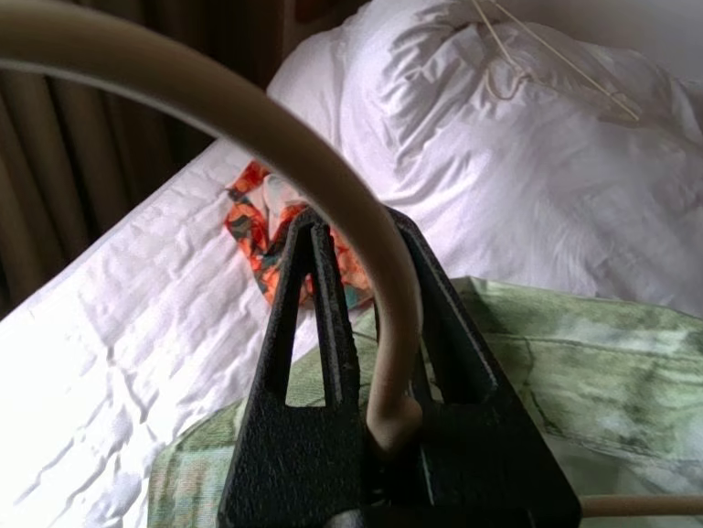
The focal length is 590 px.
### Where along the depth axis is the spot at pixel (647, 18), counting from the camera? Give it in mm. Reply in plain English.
About 1246mm.

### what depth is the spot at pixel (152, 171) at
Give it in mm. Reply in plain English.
1982mm, roughly.

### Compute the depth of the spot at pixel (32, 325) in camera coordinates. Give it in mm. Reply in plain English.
Maybe 971mm.

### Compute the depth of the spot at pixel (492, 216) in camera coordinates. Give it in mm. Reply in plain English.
Somewhere near 958mm.

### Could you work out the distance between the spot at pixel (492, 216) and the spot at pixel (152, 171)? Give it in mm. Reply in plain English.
I get 1396mm.

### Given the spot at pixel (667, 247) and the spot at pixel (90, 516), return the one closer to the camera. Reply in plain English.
It looks like the spot at pixel (90, 516) is nearer.

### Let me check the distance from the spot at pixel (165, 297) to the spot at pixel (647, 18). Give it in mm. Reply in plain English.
~1128mm

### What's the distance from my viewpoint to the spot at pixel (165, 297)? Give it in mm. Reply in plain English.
I'd say 1048mm.

